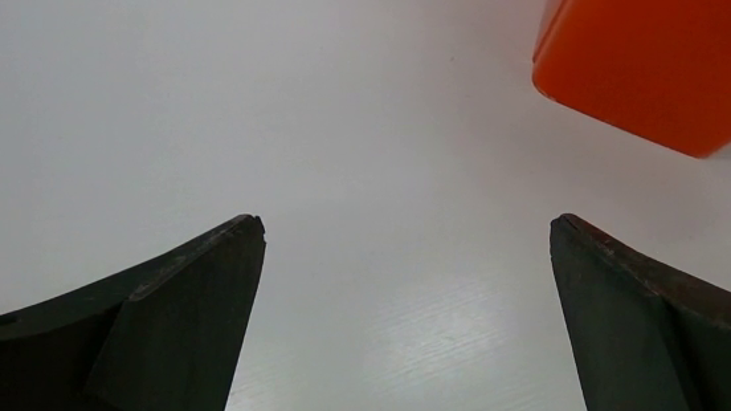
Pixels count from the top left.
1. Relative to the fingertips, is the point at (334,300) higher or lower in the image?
Lower.
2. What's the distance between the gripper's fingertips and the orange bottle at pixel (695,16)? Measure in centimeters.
About 40.2 centimeters.
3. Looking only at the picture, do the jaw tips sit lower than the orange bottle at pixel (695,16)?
Yes.
